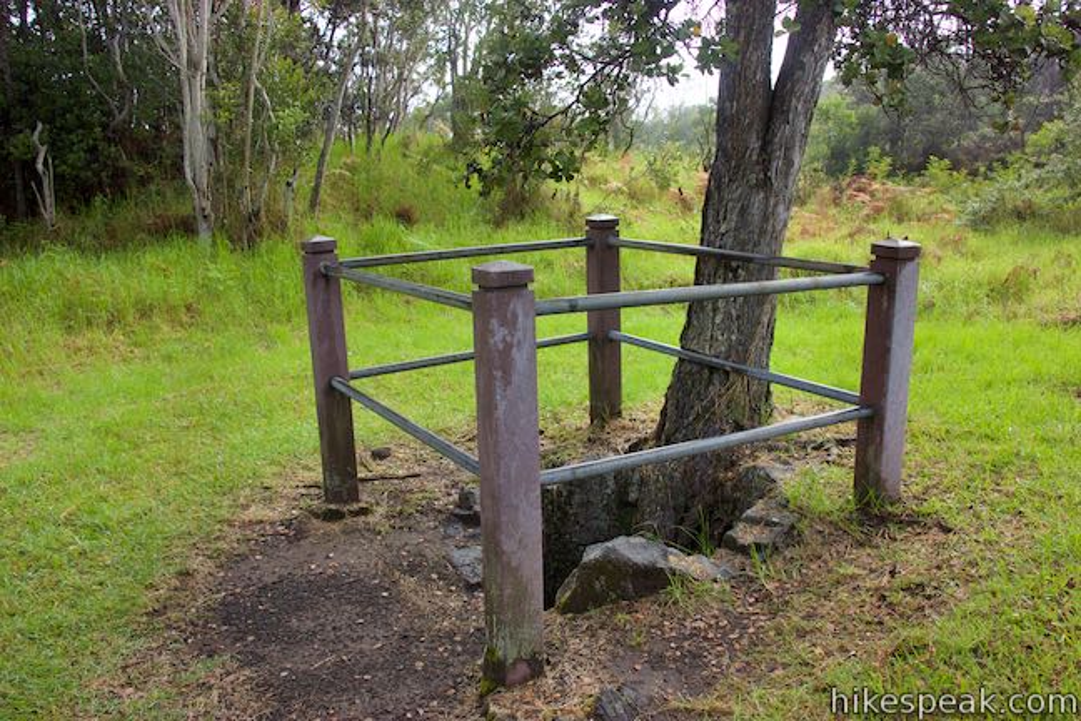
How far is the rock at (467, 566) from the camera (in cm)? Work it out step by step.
Edges: (474, 544), (474, 589)
Real size ≈ 17.8 cm
Size in the image = 589 - 544 = 45 px
Focal length ≈ 880 px
Distance = focal length · real size / size in the image = 880 · 17.8 / 45 = 348.1 cm
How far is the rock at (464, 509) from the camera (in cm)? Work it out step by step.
Edges: (466, 487), (466, 525)
Real size ≈ 17.8 cm
Size in the image = 525 - 487 = 38 px
Distance = focal length · real size / size in the image = 880 · 17.8 / 38 = 412.2 cm
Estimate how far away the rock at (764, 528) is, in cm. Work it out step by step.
Edges: (724, 534), (797, 534)
Real size ≈ 26.8 cm
Size in the image = 797 - 724 = 73 px
Distance = focal length · real size / size in the image = 880 · 26.8 / 73 = 323.1 cm
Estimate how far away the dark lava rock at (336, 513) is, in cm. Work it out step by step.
Edges: (308, 513), (372, 511)
Real size ≈ 28.8 cm
Size in the image = √((372 - 308)² + (513 - 511)²) = 64 px
Distance = focal length · real size / size in the image = 880 · 28.8 / 64 = 396.0 cm
